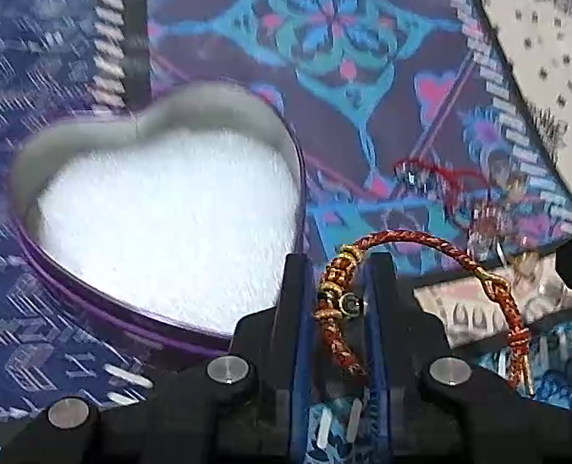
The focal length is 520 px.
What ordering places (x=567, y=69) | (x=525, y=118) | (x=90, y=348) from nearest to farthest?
1. (x=90, y=348)
2. (x=525, y=118)
3. (x=567, y=69)

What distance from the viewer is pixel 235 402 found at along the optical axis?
80 millimetres

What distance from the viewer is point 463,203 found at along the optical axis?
0.23m

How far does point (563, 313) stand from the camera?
0.635ft

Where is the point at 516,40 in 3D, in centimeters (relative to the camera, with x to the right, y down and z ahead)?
(14.0, -11.3, 27.8)

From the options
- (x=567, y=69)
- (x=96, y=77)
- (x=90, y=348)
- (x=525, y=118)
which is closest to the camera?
(x=90, y=348)

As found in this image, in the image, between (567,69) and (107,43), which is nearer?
(107,43)

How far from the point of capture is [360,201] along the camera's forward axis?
216 millimetres

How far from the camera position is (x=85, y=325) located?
0.16 m

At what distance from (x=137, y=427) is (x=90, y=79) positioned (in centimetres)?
18.3

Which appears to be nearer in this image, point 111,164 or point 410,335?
point 410,335

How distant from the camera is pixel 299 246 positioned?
15.8 centimetres

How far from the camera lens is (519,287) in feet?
0.66

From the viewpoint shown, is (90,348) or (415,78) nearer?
(90,348)

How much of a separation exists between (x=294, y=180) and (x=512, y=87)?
169 mm

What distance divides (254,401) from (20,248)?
0.422ft

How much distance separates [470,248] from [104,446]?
0.18 m

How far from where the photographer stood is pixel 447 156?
23.9cm

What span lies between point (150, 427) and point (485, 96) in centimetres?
24.9

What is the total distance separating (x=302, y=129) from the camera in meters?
0.23

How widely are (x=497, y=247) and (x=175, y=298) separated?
0.14 metres

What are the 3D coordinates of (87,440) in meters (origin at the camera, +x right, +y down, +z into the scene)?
(-0.030, 0.032, 0.069)

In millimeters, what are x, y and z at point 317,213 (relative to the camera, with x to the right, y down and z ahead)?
(13, -7, 206)
